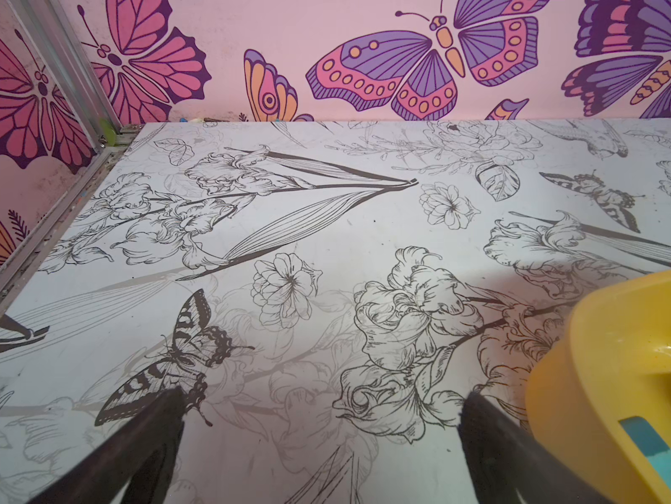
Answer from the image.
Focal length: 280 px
<question>I need the approach-axis distance from the fingertips to the yellow tray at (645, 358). Use millimetres. Return JSON.</question>
<answer>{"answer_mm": 70}</answer>
<question>How far must the arm move sideways so the gripper is aligned with the yellow tray, in millimetres? Return JSON. Positive means right.</question>
<answer>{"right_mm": 204}</answer>
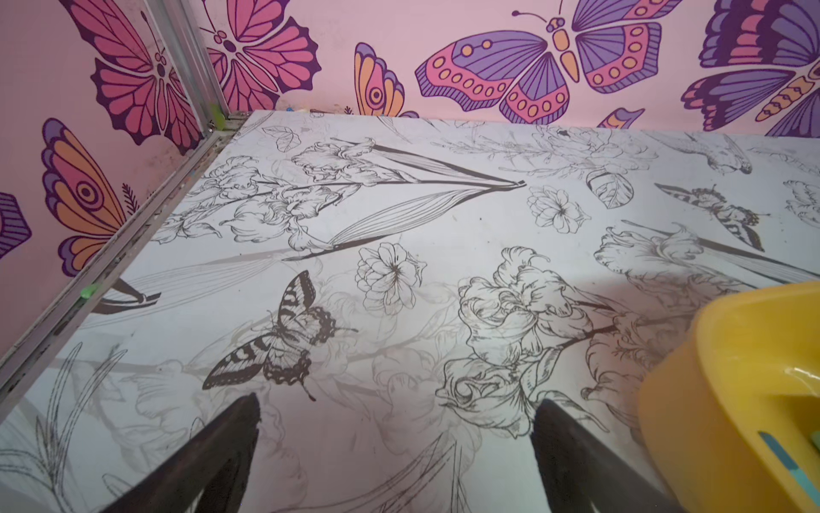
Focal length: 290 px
<question>I need the approach-axis distance from the fingertips to the yellow tray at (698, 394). Use millimetres. Return JSON.</question>
<answer>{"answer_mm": 20}</answer>
<question>How far must the arm move sideways so the gripper is aligned with the yellow tray, in millimetres? Return JSON. Positive means right.</question>
<answer>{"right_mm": 126}</answer>
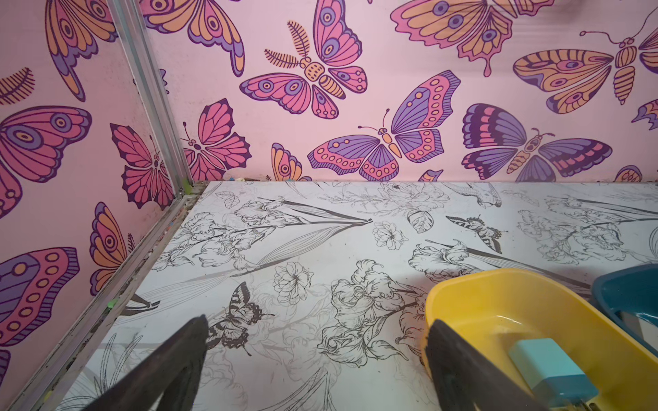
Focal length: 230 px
<question>I need the approach-axis distance from the fingertips to the teal plug. Use millimetres. Return JSON.</question>
<answer>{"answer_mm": 45}</answer>
<question>How far must the arm move sideways so the gripper is aligned with the yellow tray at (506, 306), in millimetres? Return JSON. Count right as positive.</question>
<answer>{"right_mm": 211}</answer>
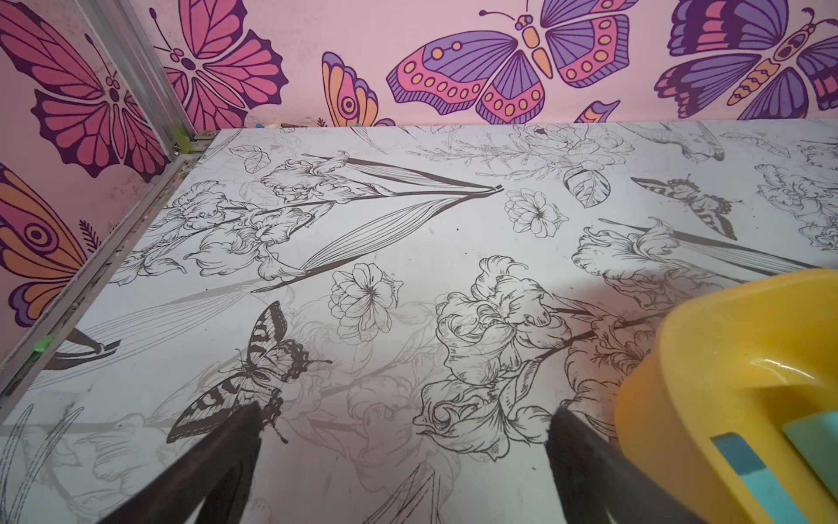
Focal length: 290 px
<question>I need the approach-axis distance from the fingertips to the yellow tray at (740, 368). Use millimetres. Return JSON.</question>
<answer>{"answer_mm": 69}</answer>
<question>How far must the arm move sideways so the gripper is aligned with the yellow tray, in millimetres? Return JSON. Use signs: + is right.</question>
<answer>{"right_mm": 203}</answer>
